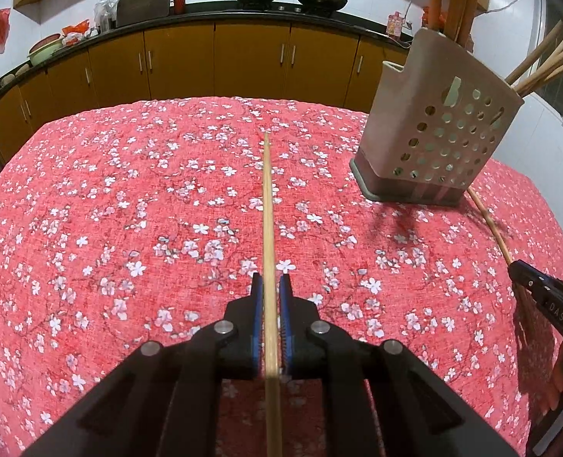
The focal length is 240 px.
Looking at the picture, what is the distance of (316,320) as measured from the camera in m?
0.08

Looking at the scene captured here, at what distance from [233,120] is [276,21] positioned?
1057 mm

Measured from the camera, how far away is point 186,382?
0.05 meters

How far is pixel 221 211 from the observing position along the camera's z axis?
0.16 metres

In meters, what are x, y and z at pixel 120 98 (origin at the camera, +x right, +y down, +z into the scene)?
(-0.919, -0.752, 0.973)

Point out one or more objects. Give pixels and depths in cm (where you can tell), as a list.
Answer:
- red floral cloth [116,224]: 13.8 cm
- wooden chopstick [268,212]

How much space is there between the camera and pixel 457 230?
18.2 cm

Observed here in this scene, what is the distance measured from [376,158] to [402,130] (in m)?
0.04

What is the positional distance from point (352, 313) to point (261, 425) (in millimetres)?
79

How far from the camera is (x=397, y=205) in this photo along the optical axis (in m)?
0.19

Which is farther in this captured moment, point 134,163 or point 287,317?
point 134,163

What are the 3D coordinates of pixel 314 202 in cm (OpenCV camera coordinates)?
(2.5, -1.9, 17.5)

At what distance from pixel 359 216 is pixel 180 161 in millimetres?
155

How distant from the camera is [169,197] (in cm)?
16.0

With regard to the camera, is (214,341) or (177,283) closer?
(214,341)

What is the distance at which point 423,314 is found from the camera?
12.7cm

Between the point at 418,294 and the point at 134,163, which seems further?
the point at 134,163

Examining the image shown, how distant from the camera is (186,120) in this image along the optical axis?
0.23m
